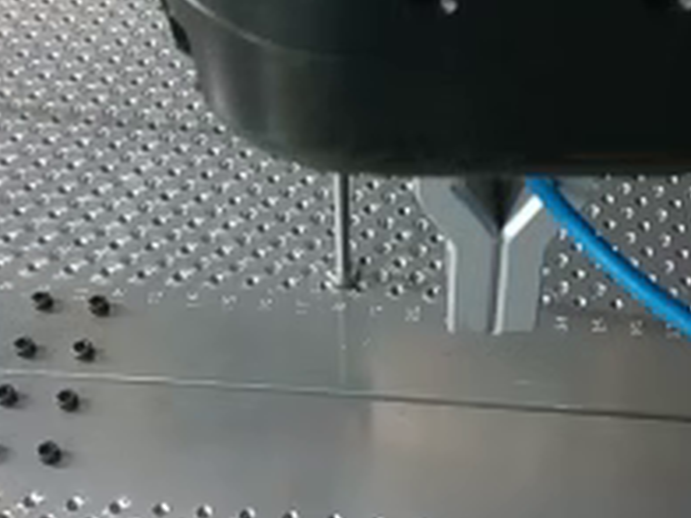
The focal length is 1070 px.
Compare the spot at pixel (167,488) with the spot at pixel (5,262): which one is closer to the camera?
spot at pixel (167,488)
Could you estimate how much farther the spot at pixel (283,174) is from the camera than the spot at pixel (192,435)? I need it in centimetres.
11.7
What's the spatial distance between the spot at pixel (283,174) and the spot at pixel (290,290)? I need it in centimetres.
9.0
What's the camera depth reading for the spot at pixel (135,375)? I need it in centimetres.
55.4
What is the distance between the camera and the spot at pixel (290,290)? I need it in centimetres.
59.0
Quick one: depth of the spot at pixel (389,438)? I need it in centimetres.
52.8
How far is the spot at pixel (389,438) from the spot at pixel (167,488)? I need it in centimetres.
10.8
